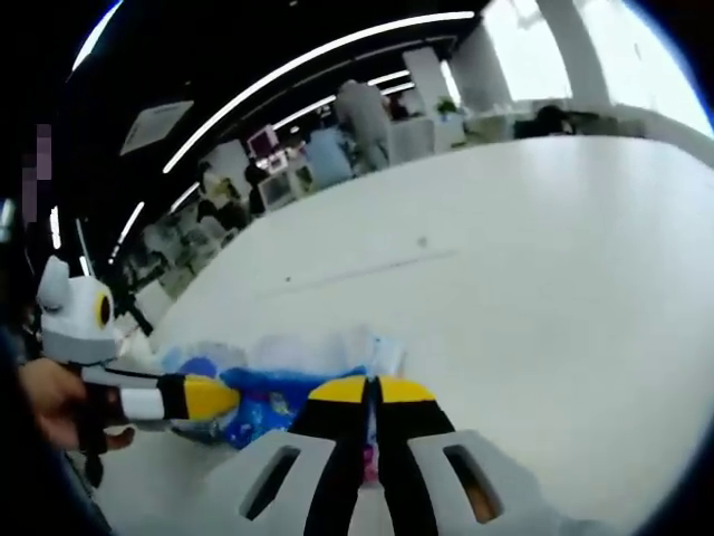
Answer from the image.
distance from camera to the spot at pixel <251, 296>? Answer in inches. No need to be exact.
=> 14 inches
Estimate the true distance between the spot at pixel <530, 220> and the spot at pixel <243, 217>. Answer in inches. No need to be exact.
=> 131 inches
Does the gap between the lens and the spot at pixel <527, 292> exceed 3 inches?
=> yes
closer to camera: the spot at pixel <243, 217> or the spot at pixel <530, 220>?
=> the spot at pixel <530, 220>
The spot at pixel <466, 419> or the spot at pixel <267, 327>: which one is nearer the camera?
=> the spot at pixel <466, 419>
